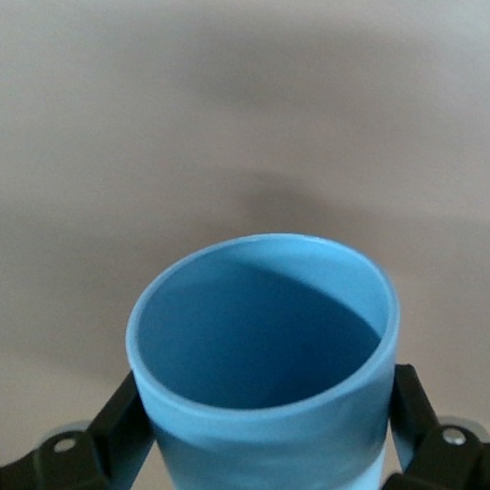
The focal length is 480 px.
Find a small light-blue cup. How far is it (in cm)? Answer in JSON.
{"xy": [262, 340], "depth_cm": 18.1}
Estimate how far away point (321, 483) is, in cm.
12.4
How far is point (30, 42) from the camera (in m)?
0.270
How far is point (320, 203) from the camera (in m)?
0.265
